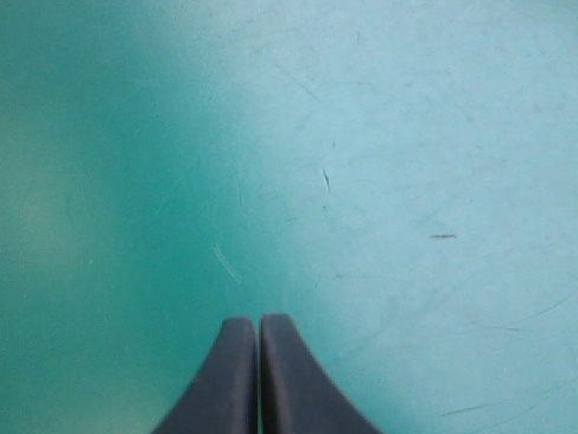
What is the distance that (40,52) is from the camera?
0.28 metres

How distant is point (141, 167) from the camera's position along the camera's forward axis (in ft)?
0.83

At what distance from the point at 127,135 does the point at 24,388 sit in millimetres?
114

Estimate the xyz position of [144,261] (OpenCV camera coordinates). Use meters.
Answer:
(-0.060, 0.019, 0.240)

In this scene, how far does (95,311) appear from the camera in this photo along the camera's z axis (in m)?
0.24

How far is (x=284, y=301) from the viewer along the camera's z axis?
230 mm

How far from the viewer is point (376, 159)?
0.24 metres

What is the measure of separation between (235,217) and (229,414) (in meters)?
0.16

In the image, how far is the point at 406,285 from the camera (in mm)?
227

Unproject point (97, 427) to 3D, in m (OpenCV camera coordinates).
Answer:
(-0.073, 0.080, 0.222)

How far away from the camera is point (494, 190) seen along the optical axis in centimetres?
23.5

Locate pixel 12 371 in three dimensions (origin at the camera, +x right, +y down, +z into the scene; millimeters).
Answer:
(-111, 62, 232)

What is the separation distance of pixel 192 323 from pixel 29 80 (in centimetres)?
14.5

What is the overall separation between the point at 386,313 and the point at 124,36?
0.18 m

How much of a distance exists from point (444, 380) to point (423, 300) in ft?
0.09

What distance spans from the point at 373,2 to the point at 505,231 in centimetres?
11.7

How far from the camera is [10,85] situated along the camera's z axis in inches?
10.80

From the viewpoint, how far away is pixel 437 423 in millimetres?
212
